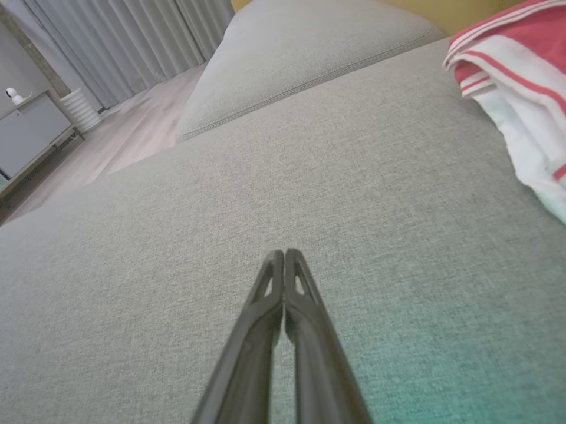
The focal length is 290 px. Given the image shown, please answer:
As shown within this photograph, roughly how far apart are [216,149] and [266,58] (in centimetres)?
41.7

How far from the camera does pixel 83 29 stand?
3.07 m

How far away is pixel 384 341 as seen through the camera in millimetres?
118

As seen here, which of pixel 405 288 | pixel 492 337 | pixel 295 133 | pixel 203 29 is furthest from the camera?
pixel 203 29

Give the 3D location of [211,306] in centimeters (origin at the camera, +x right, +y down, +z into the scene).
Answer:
(-4.0, 5.4, 16.2)

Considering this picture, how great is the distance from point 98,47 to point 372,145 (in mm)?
3986

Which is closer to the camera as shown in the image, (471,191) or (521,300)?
(521,300)

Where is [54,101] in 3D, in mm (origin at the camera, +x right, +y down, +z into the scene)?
(-1956, -948, 2504)

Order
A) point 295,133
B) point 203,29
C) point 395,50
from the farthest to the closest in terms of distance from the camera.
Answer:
point 203,29 → point 395,50 → point 295,133

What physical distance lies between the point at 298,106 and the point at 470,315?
26.5 cm

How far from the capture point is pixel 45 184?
2.08 metres

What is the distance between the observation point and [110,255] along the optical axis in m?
0.24

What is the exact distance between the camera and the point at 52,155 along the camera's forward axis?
8.710 feet

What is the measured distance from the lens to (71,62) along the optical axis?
128.18 inches

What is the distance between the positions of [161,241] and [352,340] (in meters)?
0.16

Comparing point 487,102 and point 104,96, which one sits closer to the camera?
point 487,102

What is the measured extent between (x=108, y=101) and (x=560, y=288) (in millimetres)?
4260

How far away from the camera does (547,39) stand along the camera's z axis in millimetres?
159

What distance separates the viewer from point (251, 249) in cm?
17.9

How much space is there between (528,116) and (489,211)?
6.0 centimetres

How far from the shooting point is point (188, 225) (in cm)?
22.2

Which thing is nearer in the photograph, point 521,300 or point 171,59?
point 521,300

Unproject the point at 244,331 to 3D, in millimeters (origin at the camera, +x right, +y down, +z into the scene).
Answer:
(-9, 29, 67)
